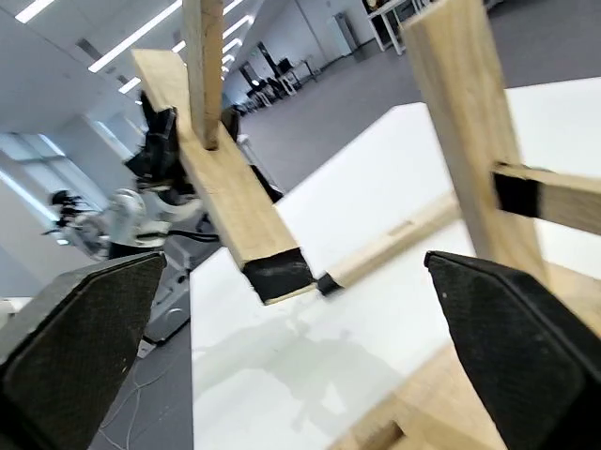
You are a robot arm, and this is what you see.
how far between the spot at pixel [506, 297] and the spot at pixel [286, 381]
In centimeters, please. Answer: approx. 30.9 cm
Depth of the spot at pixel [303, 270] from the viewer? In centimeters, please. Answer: approx. 20.6 cm
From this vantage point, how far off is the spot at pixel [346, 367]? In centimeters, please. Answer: approx. 29.5 cm
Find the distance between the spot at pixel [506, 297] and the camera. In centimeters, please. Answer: approx. 6.2 cm
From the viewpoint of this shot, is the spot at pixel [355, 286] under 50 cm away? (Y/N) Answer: Y
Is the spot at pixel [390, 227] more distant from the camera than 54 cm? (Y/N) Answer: N
